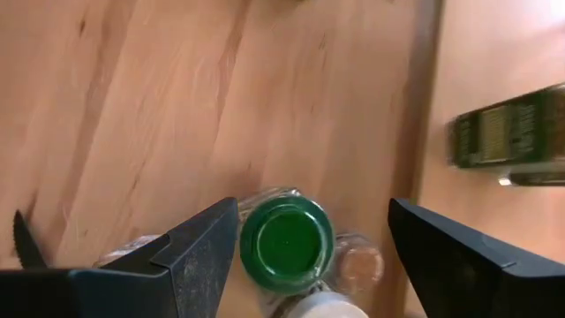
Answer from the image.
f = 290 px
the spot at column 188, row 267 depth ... 6.6cm.
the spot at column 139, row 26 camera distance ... 22.4cm.
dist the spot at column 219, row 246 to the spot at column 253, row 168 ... 14.9cm.
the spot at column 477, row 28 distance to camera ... 23.4cm.
